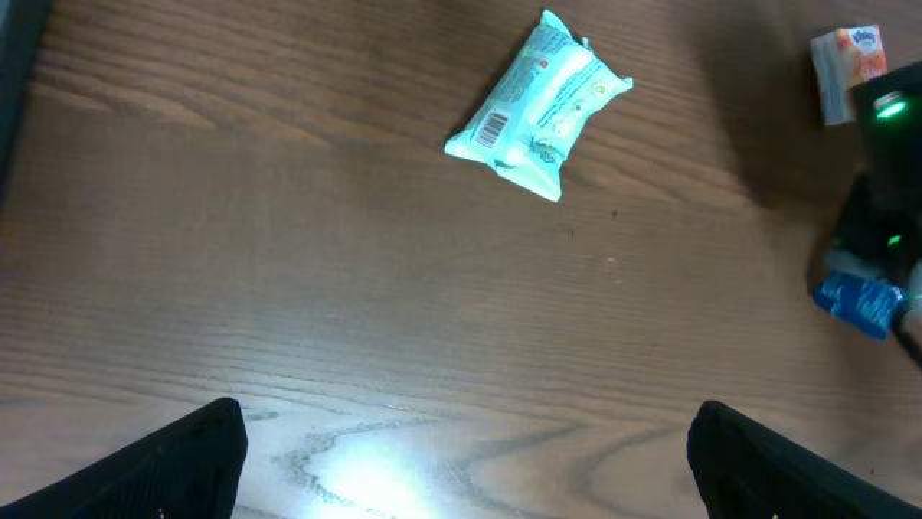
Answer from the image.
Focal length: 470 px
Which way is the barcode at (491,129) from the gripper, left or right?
That's right.
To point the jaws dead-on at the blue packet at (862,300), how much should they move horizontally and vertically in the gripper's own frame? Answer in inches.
To center the blue packet at (862,300) on the tool axis, the gripper moves 12.3 in to the right and 4.5 in down.
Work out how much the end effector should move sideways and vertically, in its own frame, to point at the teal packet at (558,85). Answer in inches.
It's 2.5 in to the right and 1.6 in up in the gripper's frame.
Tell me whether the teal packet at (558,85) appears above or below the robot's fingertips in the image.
The teal packet at (558,85) appears above the robot's fingertips in the image.
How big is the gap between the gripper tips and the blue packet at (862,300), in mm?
Close to 411 mm.
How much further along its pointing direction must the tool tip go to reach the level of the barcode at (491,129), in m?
Roughly 0.246 m ahead of the tips.
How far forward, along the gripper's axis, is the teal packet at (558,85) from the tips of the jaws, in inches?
10.5 in or so.
